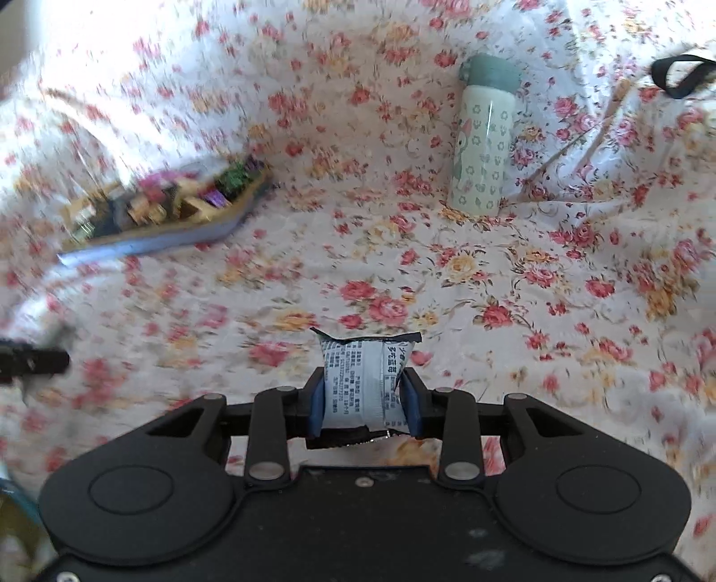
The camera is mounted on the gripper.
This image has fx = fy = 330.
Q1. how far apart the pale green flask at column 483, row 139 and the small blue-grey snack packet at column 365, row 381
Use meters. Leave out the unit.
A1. 0.306

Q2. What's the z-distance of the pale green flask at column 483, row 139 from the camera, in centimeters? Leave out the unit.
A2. 31.7

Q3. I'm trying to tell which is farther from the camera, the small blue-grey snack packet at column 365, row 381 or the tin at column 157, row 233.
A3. tin

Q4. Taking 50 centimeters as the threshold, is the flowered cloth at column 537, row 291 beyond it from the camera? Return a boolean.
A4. False

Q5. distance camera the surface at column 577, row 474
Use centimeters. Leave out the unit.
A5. 4.8

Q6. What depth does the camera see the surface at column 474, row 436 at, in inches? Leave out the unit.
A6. 2.7

